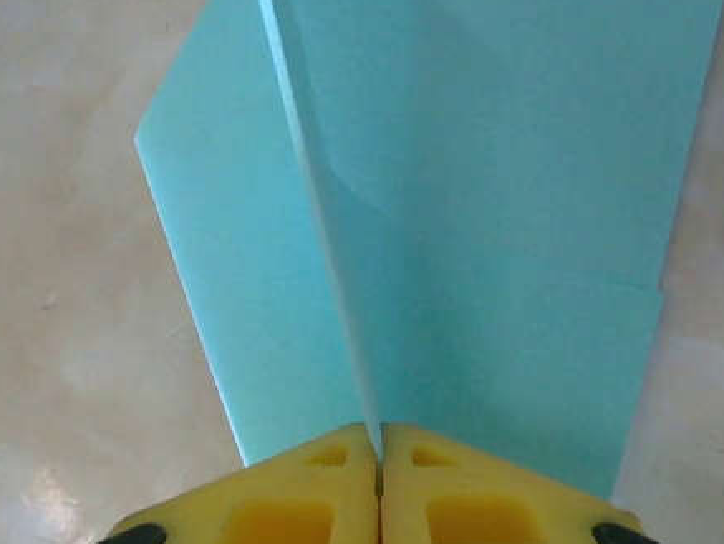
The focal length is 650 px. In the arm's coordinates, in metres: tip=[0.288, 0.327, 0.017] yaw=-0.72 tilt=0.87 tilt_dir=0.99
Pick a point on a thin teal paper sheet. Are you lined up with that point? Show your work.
Thin teal paper sheet: pixel (479, 9)
Going straight down, the gripper lands at: (388, 459)
Offset right in the picture ≈ 0.019 m
Offset up in the picture ≈ 0.079 m
Picture right, in the arm's axes = (cos(yaw), sin(yaw)) = (cos(-0.72), sin(-0.72)) = (0.752, -0.659)
Picture up, in the arm's axes = (-sin(yaw), cos(yaw)) = (0.659, 0.752)
Move = offset right × picture right + offset up × picture up = 0.019 × (0.752, -0.659) + 0.079 × (0.659, 0.752) = (0.066, 0.047) m
New position = tip + move = (0.288, 0.327) + (0.066, 0.047) = (0.354, 0.374) m
Length of the move = √(0.066² + 0.047²) = 0.081 m
Lined up (within 0.02 m)? 0.081 ≥ 0.02, so no
